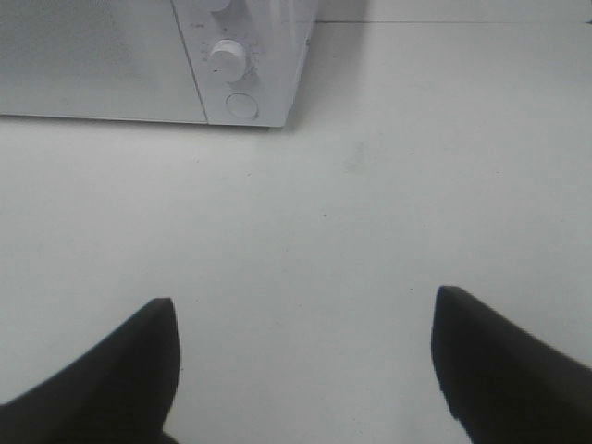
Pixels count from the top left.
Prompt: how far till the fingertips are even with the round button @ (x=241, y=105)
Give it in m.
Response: About 0.415 m

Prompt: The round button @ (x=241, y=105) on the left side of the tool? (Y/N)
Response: Y

